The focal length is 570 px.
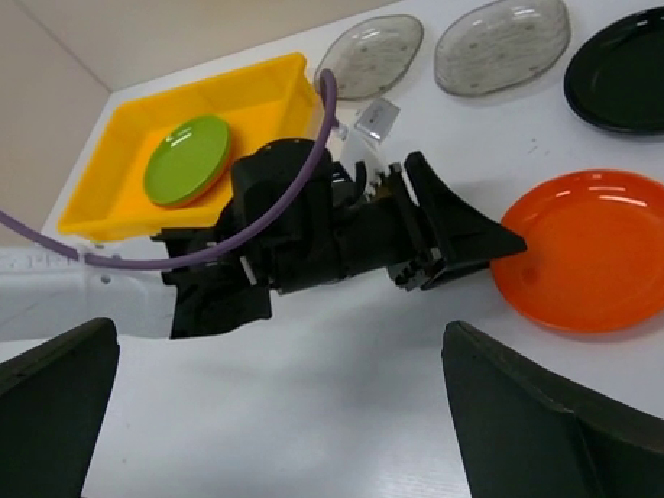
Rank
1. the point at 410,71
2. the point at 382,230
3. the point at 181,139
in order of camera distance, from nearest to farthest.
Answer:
1. the point at 382,230
2. the point at 410,71
3. the point at 181,139

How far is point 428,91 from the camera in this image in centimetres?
66.7

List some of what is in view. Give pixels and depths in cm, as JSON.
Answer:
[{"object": "orange plate", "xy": [598, 249], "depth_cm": 47.2}]

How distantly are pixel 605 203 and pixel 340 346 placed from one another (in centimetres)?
26.3

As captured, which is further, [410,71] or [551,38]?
[410,71]

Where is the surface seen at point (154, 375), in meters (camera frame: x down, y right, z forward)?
(0.146, -0.206, 0.641)

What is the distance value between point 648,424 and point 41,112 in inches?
42.48

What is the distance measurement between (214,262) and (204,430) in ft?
0.80

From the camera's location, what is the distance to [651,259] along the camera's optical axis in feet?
1.47

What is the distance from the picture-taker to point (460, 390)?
133 millimetres

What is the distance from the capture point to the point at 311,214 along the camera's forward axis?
39.7 centimetres

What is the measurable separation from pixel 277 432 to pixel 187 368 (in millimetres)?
150

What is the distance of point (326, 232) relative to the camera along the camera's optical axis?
411 millimetres

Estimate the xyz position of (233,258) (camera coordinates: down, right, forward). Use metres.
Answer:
(0.007, -0.071, 0.404)

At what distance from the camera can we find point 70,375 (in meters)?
0.12

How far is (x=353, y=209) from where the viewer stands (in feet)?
1.45

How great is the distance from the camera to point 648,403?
402 mm

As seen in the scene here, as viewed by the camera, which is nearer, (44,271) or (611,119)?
(44,271)
